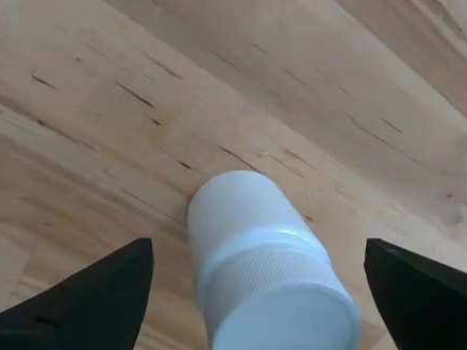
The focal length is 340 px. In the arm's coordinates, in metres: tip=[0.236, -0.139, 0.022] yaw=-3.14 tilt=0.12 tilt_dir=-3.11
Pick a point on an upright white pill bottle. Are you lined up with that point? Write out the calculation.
Upright white pill bottle: pixel (265, 279)
Where the gripper would land: (265, 249)
Gap right in the picture ~ -0.008 m
Gap up in the picture ~ 0.012 m, after correcting for the viewing angle (in raw pixels, the point is below the landing spot)
Picture right, in the arm's axes = (cos(yaw), sin(yaw)) = (cos(-3.14), sin(-3.14)) = (-1.000, -0.002)
Picture up, in the arm's axes = (-sin(yaw), cos(yaw)) = (0.002, -1.000)
Move = gap right * picture right + gap up * picture up = -0.008 * (-1.000, -0.002) + 0.012 * (0.002, -1.000) = (0.008, -0.012) m
New position = tip + move = (0.236, -0.139) + (0.008, -0.012) = (0.244, -0.151) m
Length of the move = sqrt(0.008**2 + (-0.012)**2) = 0.014 m
Lined up (within 0.02 m)? 0.014 < 0.02, so yes
